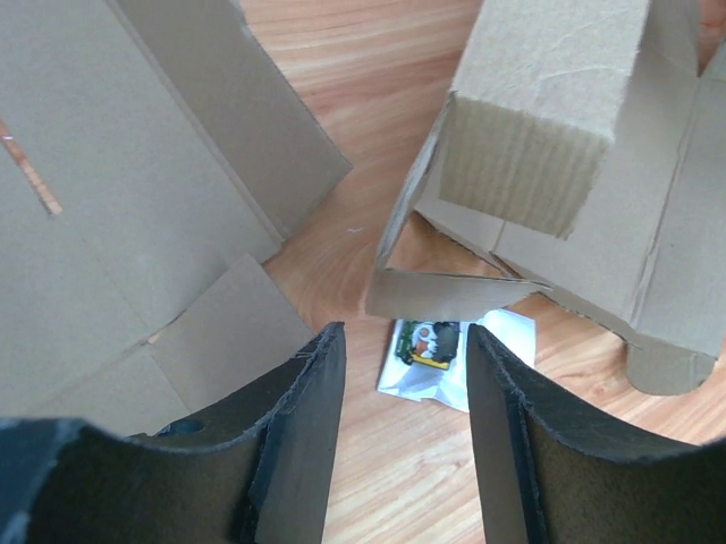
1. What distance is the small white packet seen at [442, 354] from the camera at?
approx. 9 inches
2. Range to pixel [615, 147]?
approx. 11 inches
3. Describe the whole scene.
Unfolded cardboard pieces lie on the left and right of a wood-look surface, with a small white packet bearing a colourful picture between them. Two dark gripper fingers reach in from the bottom of the view.
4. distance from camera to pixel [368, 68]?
approx. 10 inches
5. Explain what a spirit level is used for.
A spirit level is used to check whether a surface is perfectly horizontal or vertical.
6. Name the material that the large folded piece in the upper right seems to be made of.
It seems to be made of cardboard.
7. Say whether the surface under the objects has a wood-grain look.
Yes, it does.
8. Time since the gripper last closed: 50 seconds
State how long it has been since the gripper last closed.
50 seconds
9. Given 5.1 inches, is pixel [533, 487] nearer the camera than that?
yes
